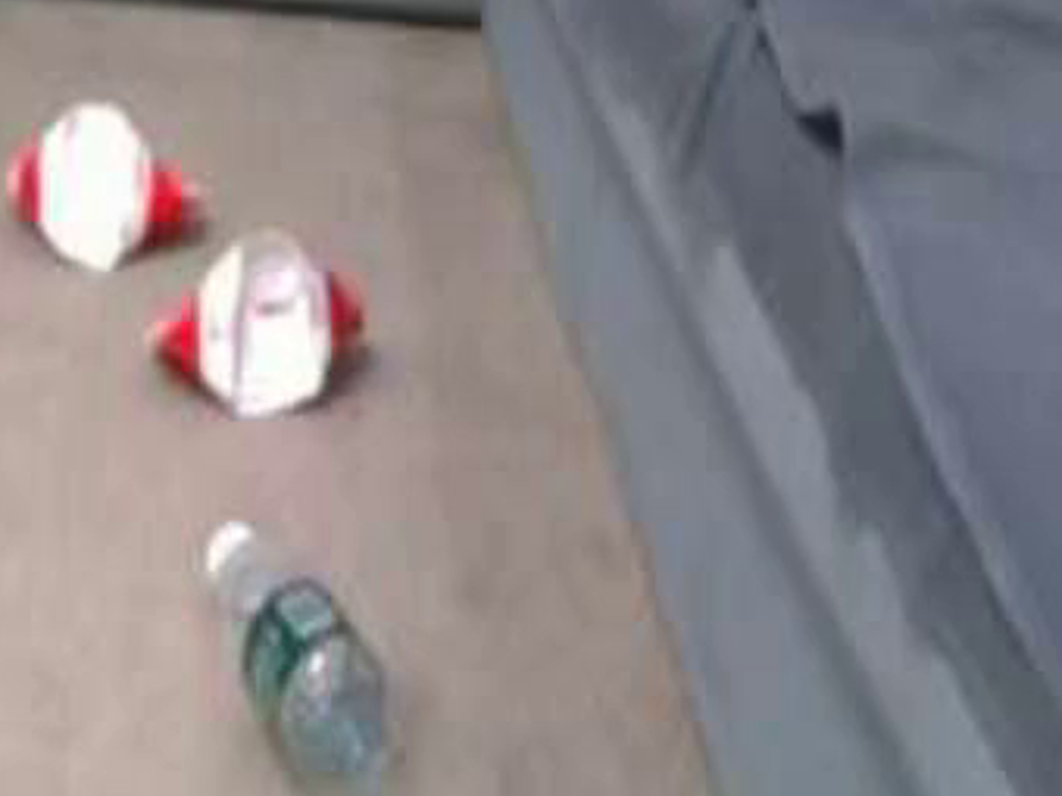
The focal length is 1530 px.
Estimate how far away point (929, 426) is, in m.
0.497
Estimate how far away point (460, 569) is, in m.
0.919
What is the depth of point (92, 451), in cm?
97.4
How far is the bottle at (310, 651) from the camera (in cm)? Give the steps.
Physical size ≈ 5.7 cm
Opposite edges: (244, 689), (350, 629)
Size in pixels = sqrt((350 - 244)^2 + (689 - 629)^2) = 122 px
Distance from the camera = focal length * physical size / size in pixels = 1530 * 5.7 / 122 = 71.5 cm
